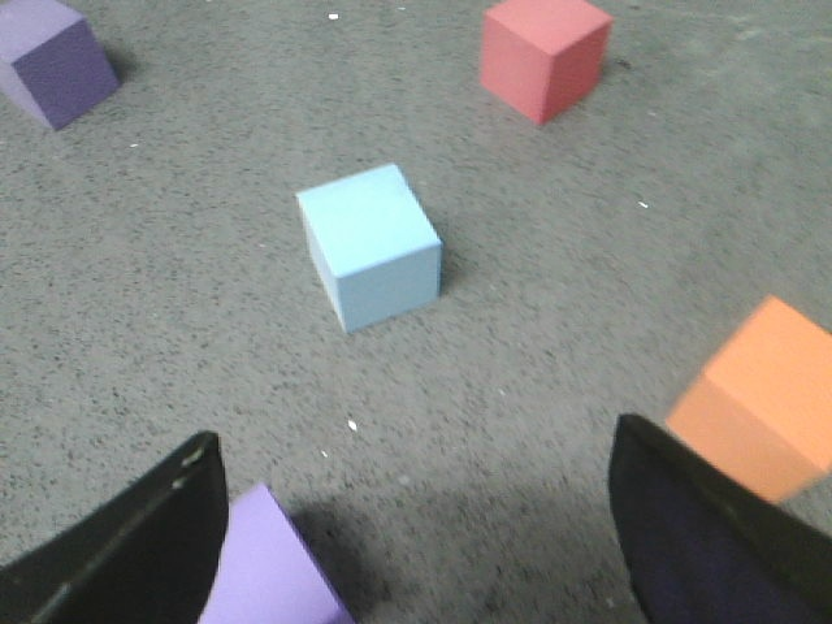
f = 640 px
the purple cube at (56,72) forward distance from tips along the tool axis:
14 inches
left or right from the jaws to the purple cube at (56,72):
left
